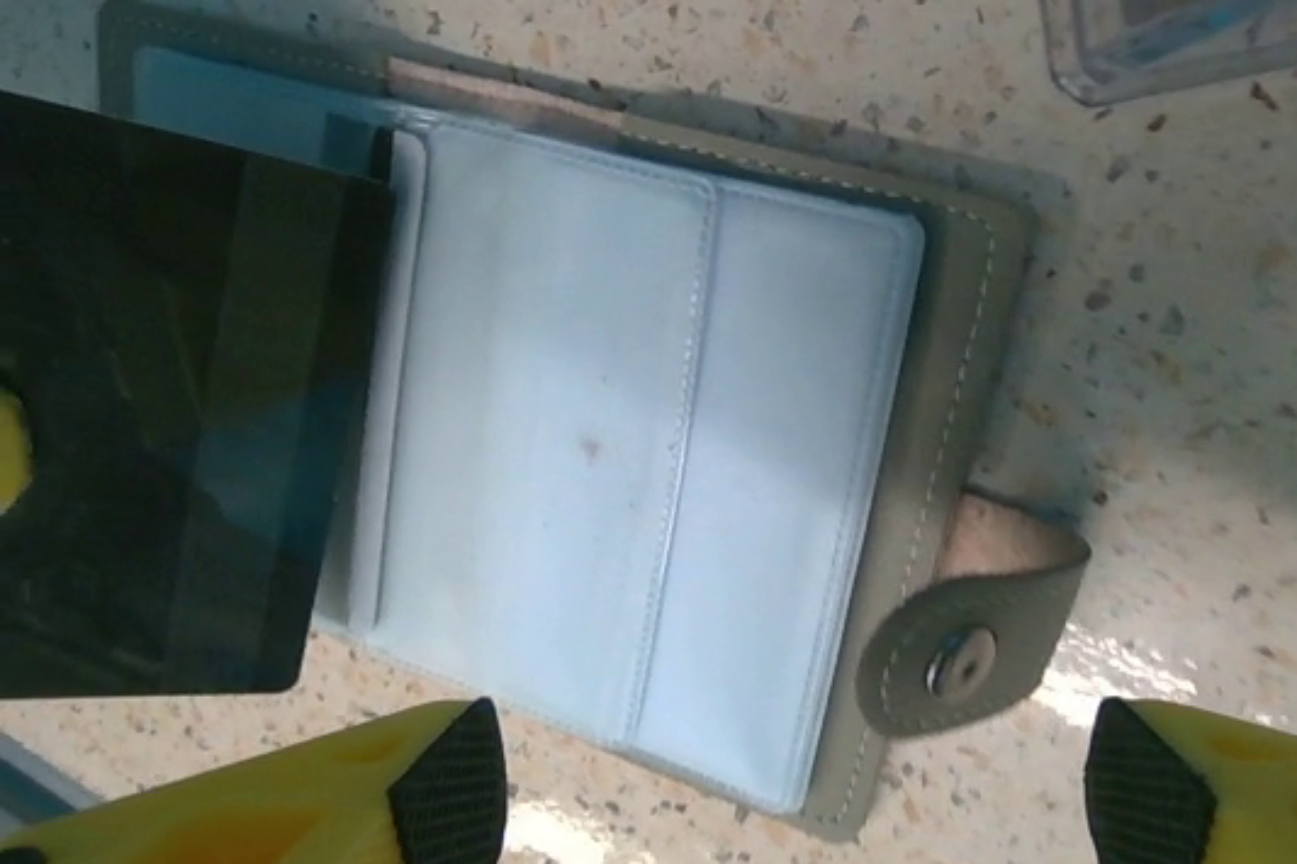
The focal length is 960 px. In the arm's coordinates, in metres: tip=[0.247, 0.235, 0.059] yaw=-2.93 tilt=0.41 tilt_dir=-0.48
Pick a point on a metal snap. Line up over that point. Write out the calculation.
Metal snap: pixel (959, 665)
Spot straight below the gripper: (893, 582)
Gap right in the picture ≈ 0.013 m
Gap up in the picture ≈ -0.001 m
Picture right, in the arm's axes = (cos(yaw), sin(yaw)) = (cos(-2.93), sin(-2.93)) = (-0.978, -0.210)
Picture up, in the arm's axes = (-sin(yaw), cos(yaw)) = (0.210, -0.978)
Move = gap right · picture right + gap up · picture up = 0.013 · (-0.978, -0.210) + (-0.001) · (0.210, -0.978) = (-0.013, -0.002) m
Target = tip + move = (0.247, 0.235) + (-0.013, -0.002) = (0.234, 0.233) m
Distance to move = √((-0.013)² + (-0.002)²) = 0.013 m
Already lined up (within 0.02 m)? 0.013 < 0.02, so yes
